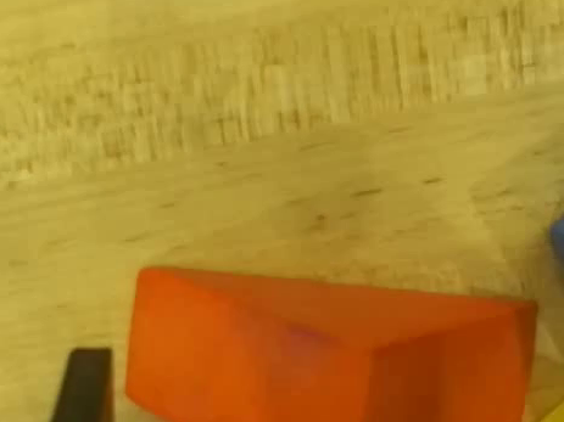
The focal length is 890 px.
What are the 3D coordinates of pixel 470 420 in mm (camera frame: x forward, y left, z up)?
(220, -46, -51)

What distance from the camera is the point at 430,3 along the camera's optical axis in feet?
0.736

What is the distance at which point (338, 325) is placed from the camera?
0.201 meters

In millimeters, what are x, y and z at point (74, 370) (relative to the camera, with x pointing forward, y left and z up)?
(139, 33, -26)

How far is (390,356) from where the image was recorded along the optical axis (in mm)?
192

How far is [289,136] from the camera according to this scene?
229mm

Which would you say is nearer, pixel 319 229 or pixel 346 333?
pixel 346 333

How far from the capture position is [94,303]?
233 millimetres

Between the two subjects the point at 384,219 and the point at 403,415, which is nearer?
the point at 403,415

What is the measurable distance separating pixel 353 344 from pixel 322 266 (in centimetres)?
4.7

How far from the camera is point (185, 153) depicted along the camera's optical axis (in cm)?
22.8

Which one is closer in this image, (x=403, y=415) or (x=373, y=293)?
(x=403, y=415)

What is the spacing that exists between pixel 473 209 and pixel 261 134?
5.7 centimetres

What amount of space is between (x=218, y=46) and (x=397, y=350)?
3.41 inches

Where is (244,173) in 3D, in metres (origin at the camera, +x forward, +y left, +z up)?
(0.230, 0.010, 0.009)

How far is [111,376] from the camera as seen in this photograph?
5.57 inches

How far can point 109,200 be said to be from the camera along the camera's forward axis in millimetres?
229

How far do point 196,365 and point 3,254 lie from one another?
0.199 ft

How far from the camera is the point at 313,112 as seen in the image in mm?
228

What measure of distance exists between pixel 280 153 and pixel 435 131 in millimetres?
39

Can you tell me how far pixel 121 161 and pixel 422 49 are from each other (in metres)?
0.079
